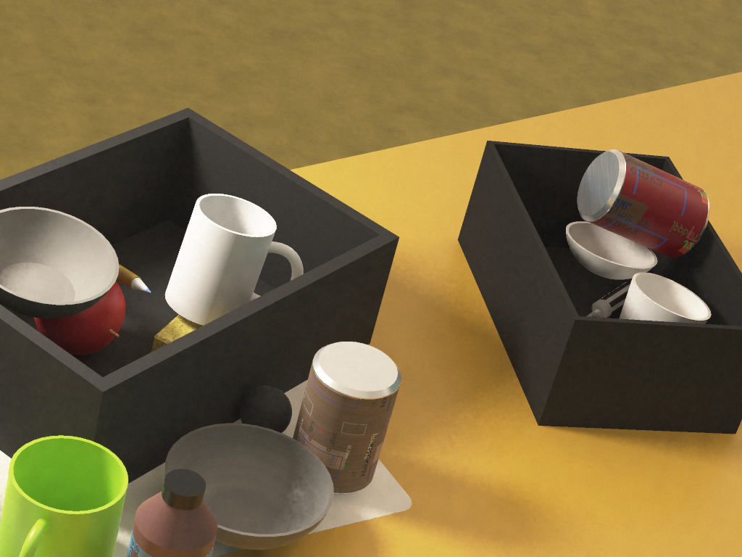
Query: Compared to the bottle at (x=174, y=520), how much farther from the lens is the bowl at (x=256, y=483)?
Result: 0.21 metres
Query: Estimate the camera's range to the mug at (x=223, y=257).
Result: 1.63 metres
Query: Say the depth of pixel (x=223, y=312).
Result: 1.65 metres
Query: distance from camera to pixel (x=479, y=364)?
Result: 1.80 metres
Query: Estimate the distance between the camera and pixel (x=121, y=346).
Result: 1.69 metres
